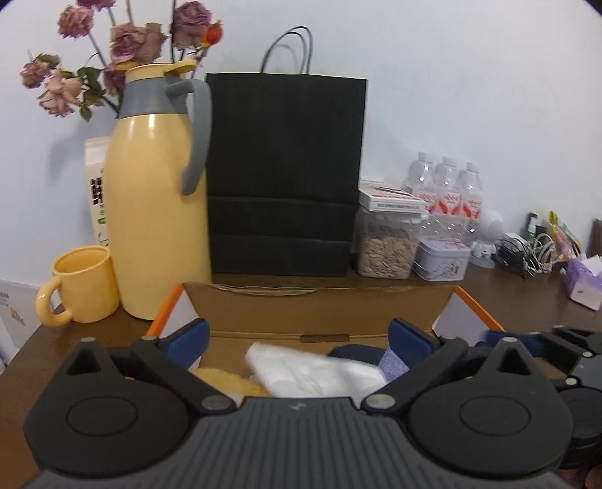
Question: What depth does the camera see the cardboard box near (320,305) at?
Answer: ~0.30 metres

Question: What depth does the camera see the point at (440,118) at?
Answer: ~0.50 metres

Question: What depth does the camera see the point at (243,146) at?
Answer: ~0.40 metres

